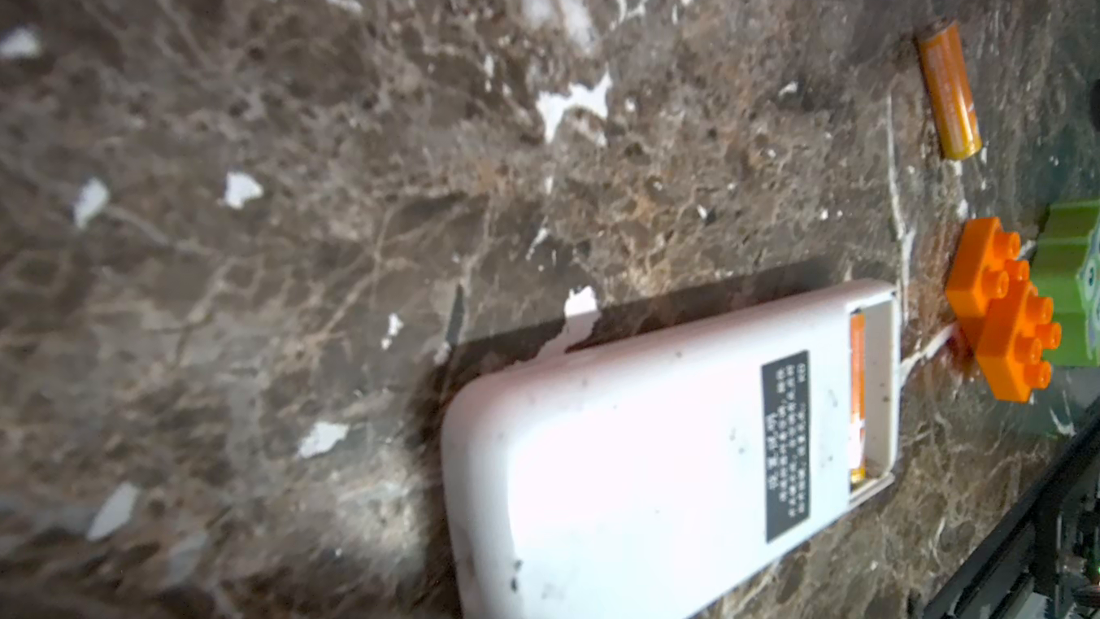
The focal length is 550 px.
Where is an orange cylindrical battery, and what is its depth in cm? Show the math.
Location: (942, 40)
Edge pixels: (935, 24), (963, 158)
Size in the image = √((963 − 935)² + (158 − 24)²) = 137 px
Physical size ≈ 4.2 cm
Depth = focal length × physical size ÷ size in the image = 550 × 4.2 ÷ 137 = 16.9 cm
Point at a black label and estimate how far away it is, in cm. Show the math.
Location: (784, 375)
Edge pixels: (784, 358), (789, 528)
Size in the image = √((789 − 784)² + (528 − 358)²) = 170 px
Physical size ≈ 3.6 cm
Depth = focal length × physical size ÷ size in the image = 550 × 3.6 ÷ 170 = 11.6 cm
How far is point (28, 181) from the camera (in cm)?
6.1
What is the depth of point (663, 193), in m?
0.118
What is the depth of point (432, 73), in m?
0.087
